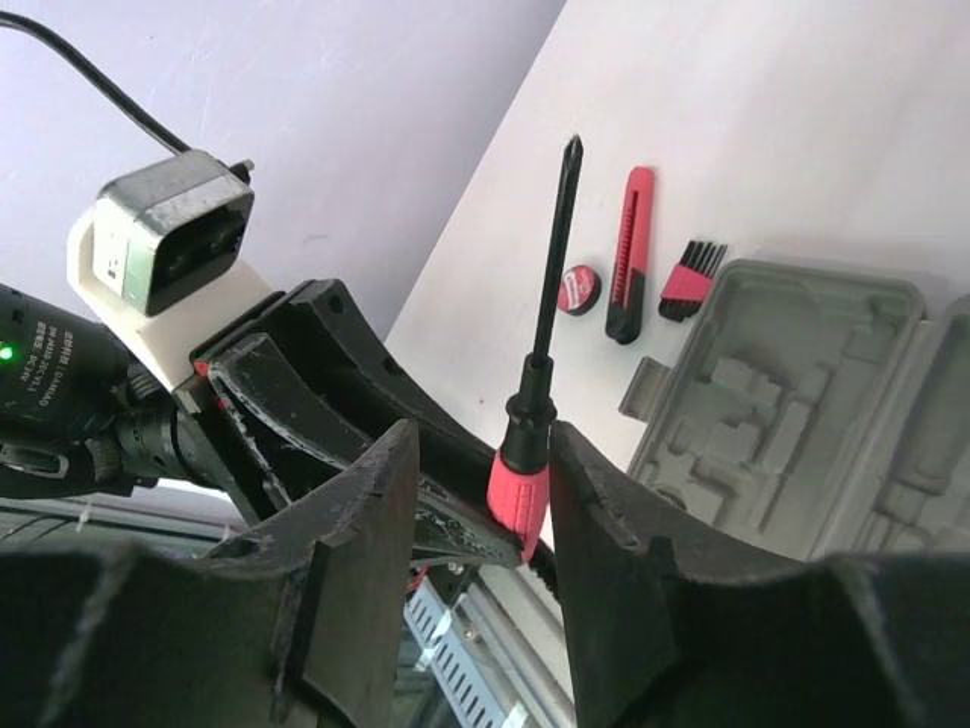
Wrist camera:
how far in front of the tool tip is the case at <807, 420>, along the approach
Measure in meters. Format: JSON
=> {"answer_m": 0.096}
how far in front of the tool tip is the red-handled screwdriver at <520, 469>, along the approach
Measure in meters. Format: JSON
=> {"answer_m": 0.014}
Relative to where the hand is now, is the case at <807, 420> left or right? Format: JSON
=> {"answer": "right"}
Right or left: which way to slide the gripper toward the red-handled screwdriver at <520, 469>? Format: JSON
=> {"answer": "right"}
